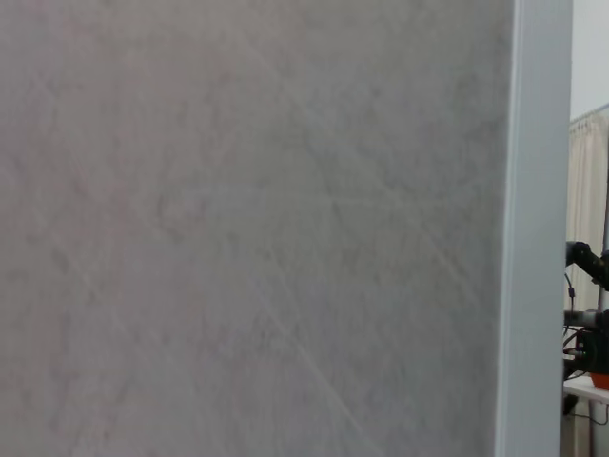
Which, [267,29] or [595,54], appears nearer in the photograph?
[267,29]

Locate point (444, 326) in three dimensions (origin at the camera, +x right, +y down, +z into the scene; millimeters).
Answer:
(118, 84, 508)

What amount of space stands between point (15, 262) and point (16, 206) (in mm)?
45

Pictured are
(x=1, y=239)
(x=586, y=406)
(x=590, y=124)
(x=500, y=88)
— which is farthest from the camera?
(x=590, y=124)

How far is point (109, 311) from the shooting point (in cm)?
46.7

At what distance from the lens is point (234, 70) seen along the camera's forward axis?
49.4 cm

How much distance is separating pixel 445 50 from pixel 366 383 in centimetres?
30.5

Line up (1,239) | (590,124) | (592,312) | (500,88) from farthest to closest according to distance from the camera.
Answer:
(590,124)
(592,312)
(500,88)
(1,239)

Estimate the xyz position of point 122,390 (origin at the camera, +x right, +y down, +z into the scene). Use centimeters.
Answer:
(-15.0, 12.8, 46.4)

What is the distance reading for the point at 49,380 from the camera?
45.8 cm

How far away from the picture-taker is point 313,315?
1.605 feet

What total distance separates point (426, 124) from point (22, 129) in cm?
34.1

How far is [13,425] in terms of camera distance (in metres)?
0.452

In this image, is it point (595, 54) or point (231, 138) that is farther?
point (595, 54)

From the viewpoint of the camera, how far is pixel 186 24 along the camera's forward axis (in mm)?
491

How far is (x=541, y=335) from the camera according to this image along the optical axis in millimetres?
521

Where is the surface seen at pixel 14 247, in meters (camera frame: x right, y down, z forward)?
(-0.236, 0.014, 0.463)

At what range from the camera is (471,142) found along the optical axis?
52.6cm

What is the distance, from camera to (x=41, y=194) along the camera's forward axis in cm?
46.8

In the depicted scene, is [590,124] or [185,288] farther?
[590,124]

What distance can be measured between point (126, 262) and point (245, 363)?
5.05 inches

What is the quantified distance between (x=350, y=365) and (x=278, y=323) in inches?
2.82

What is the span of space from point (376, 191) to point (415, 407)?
0.622ft
